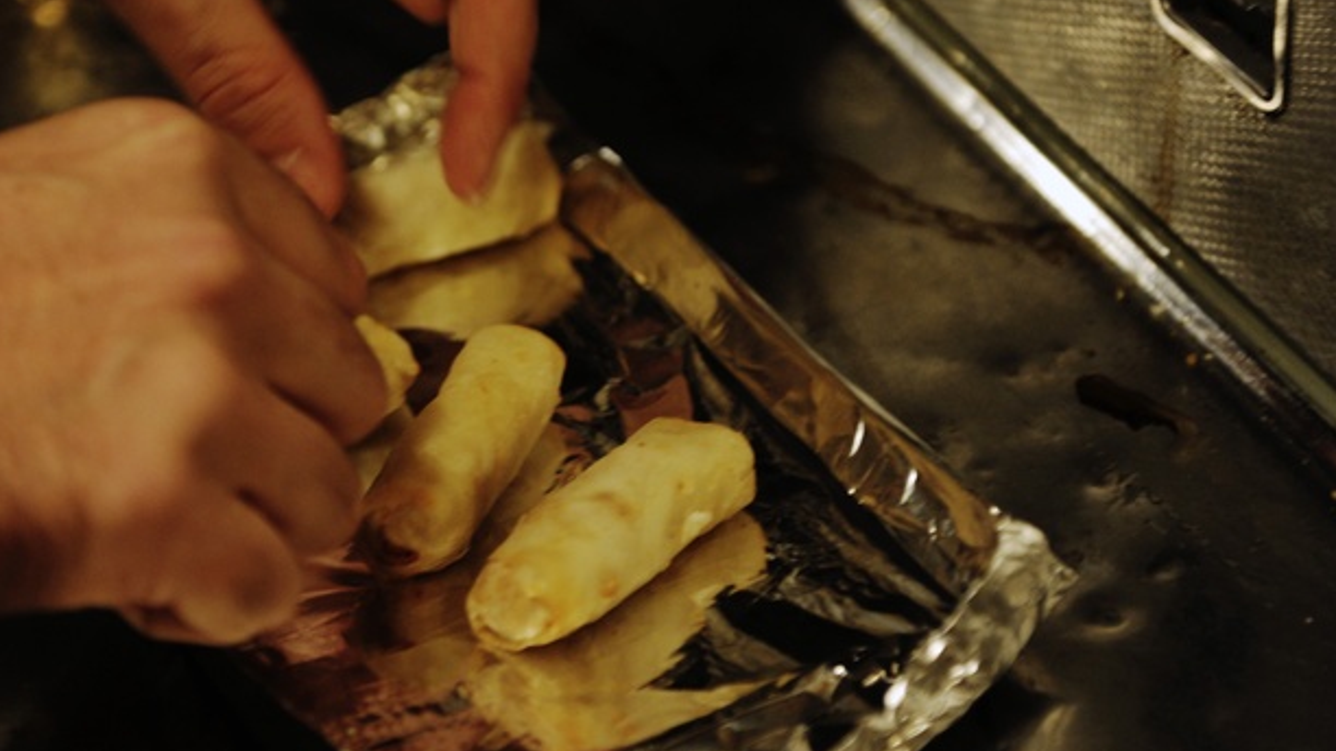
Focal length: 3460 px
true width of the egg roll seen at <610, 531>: 2.4cm
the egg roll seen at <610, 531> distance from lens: 64.0cm
